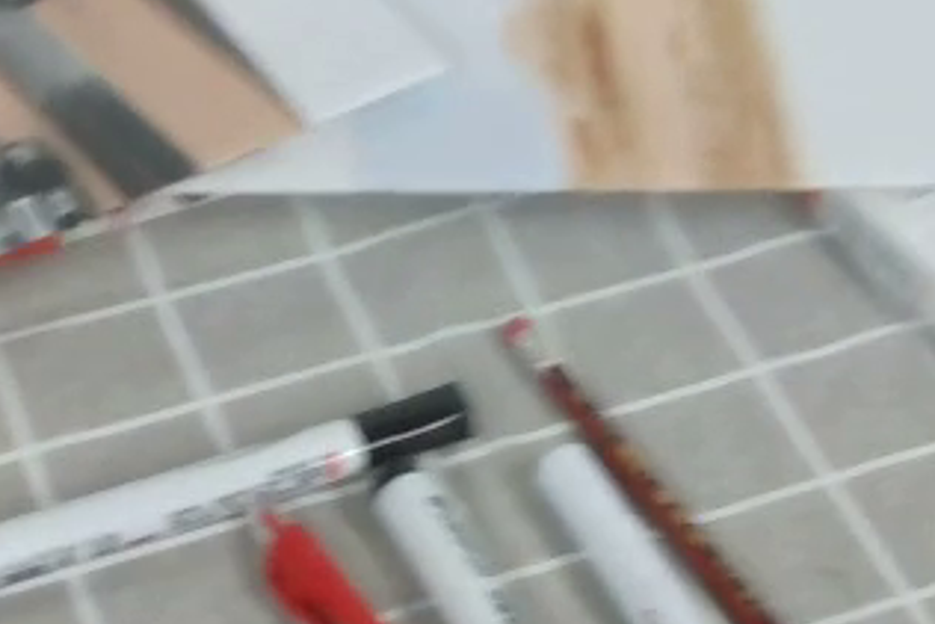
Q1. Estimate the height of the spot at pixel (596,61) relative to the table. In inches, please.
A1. 0.8

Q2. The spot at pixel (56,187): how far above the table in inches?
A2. 1.0

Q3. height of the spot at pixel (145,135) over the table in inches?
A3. 1.0

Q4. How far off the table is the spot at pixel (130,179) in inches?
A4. 1.0

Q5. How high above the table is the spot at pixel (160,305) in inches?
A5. 0.0

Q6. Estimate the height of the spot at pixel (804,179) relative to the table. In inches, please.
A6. 0.7

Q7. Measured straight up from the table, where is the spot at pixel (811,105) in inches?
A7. 0.7

